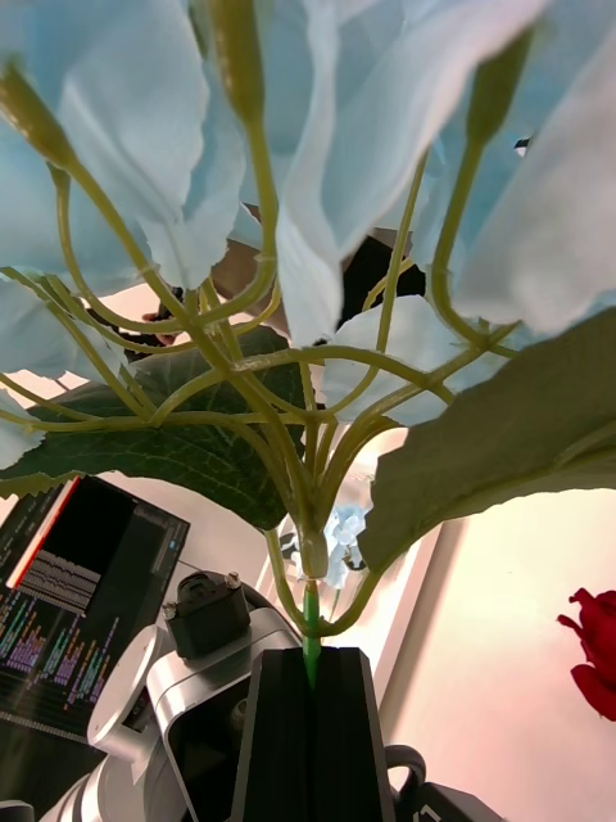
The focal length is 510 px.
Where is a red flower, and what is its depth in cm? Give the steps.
Location: (596, 650)
Opposite edges: (586, 590), (586, 700)
Apparent size = 700 - 590 = 110 px
Physical size ~ 7.0 cm
Depth = focal length * physical size / apparent size = 510 * 7.0 / 110 = 32.5 cm
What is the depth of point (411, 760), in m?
0.171
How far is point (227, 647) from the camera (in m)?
0.141
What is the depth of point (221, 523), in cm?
220.1
